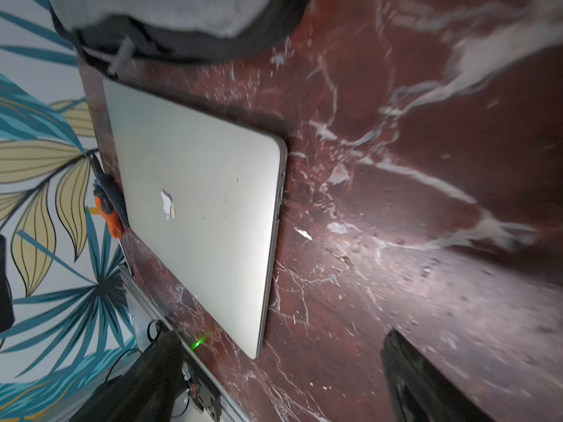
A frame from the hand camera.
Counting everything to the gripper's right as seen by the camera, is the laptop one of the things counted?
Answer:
No.
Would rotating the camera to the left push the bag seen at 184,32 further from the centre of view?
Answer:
No.
